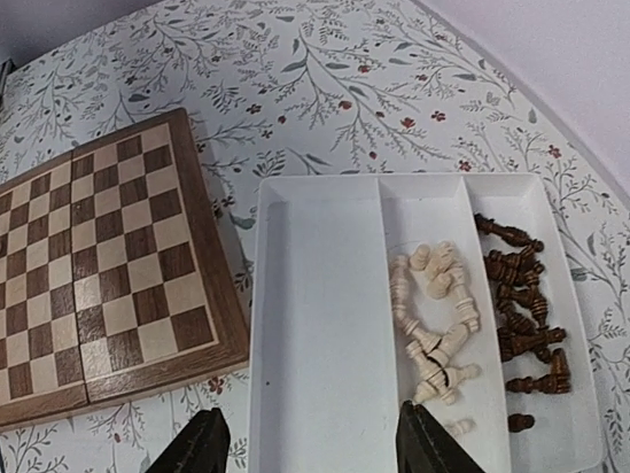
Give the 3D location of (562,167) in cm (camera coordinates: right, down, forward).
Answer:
(28.2, -7.7, 37.9)

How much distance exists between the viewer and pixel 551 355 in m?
0.276

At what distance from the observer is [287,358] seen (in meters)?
0.298

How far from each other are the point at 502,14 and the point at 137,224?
0.525m

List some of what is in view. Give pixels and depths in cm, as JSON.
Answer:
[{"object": "white tray", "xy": [315, 355], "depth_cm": 29.8}]

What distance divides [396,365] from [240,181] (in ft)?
0.751

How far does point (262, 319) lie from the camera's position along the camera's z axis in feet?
1.004

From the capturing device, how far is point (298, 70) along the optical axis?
0.465 meters

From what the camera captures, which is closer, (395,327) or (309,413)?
(309,413)

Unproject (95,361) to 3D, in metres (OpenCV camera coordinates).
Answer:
(-0.176, 0.102, 0.272)

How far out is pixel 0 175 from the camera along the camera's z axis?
411 millimetres

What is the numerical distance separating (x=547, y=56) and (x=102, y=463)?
650 mm

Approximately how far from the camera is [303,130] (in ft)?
1.354

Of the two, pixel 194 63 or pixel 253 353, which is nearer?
pixel 253 353

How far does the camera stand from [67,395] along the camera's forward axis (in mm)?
257

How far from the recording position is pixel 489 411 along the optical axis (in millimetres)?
268

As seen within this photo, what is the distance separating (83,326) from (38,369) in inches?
2.39

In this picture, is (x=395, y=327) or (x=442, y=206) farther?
(x=442, y=206)
